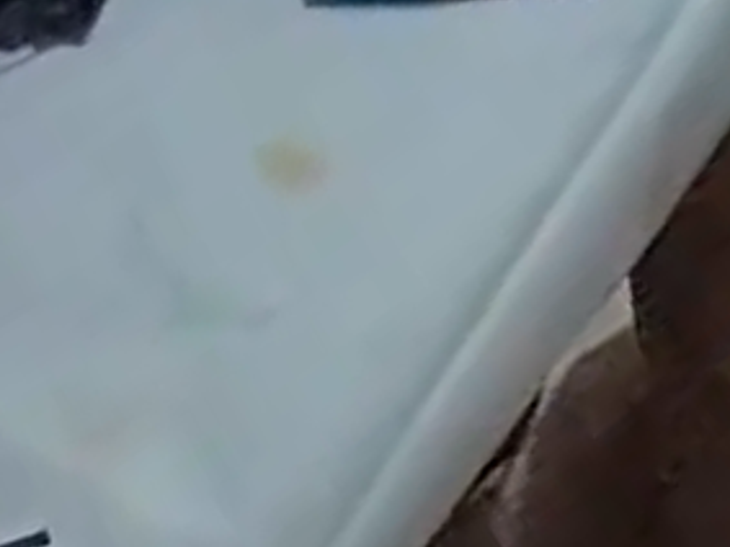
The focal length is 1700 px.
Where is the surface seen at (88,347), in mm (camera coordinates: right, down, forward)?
(-60, 16, 373)

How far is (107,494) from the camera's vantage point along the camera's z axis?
1.152 ft

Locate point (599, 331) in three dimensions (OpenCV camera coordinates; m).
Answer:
(0.130, 0.032, 0.946)

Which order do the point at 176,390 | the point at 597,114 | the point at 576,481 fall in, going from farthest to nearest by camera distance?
the point at 576,481, the point at 597,114, the point at 176,390

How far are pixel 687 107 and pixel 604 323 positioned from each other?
1.657 ft

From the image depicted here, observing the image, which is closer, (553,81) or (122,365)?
(122,365)

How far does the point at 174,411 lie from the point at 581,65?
14.7 cm

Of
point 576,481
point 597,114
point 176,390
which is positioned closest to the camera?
point 176,390

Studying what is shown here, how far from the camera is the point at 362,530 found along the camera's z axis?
36.3 centimetres

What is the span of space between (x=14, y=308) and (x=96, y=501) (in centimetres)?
5.3

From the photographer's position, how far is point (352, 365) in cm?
37.7

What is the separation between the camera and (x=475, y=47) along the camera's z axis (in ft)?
1.451

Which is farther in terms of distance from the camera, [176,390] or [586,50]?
[586,50]

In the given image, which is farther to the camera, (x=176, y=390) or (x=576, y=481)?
(x=576, y=481)

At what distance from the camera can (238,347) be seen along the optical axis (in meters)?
0.377

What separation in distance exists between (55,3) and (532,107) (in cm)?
12.4

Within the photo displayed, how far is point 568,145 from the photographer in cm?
42.5

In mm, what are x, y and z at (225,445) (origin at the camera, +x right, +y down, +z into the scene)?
(-29, 36, 361)

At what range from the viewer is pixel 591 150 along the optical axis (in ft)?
1.393

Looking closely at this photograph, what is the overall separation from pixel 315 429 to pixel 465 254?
61 millimetres

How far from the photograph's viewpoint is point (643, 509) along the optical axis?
0.947 meters

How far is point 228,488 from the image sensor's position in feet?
1.170

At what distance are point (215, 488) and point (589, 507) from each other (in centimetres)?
63.3
